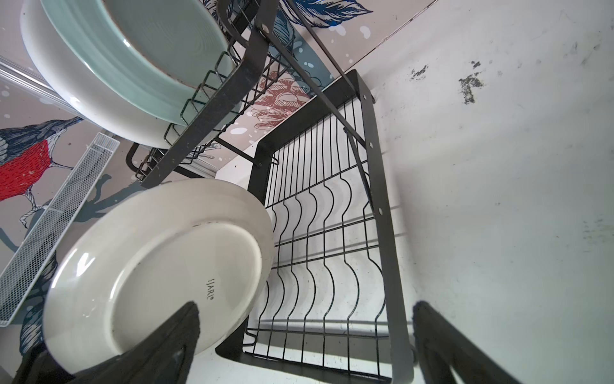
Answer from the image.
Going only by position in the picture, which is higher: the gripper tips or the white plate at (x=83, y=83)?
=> The white plate at (x=83, y=83)
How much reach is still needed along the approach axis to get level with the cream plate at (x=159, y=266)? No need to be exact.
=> ~7 cm
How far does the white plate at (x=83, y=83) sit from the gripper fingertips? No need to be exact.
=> ~27 cm
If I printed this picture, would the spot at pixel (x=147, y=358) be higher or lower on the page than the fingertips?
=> Lower
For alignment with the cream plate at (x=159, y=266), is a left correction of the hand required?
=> Yes
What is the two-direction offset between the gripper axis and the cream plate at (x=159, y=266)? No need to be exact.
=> 12 cm left; 5 cm down
